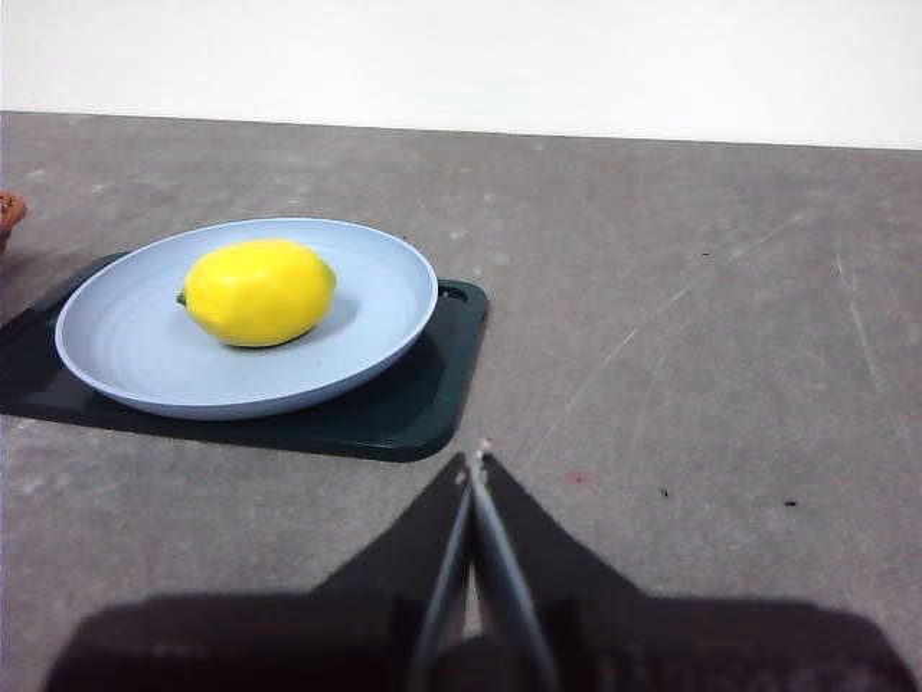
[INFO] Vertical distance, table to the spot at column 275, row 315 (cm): 4
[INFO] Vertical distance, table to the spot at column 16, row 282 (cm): 0
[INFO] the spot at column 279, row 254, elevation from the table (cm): 6
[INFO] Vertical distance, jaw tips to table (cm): 12
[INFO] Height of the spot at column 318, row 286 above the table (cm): 4
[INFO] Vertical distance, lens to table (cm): 21
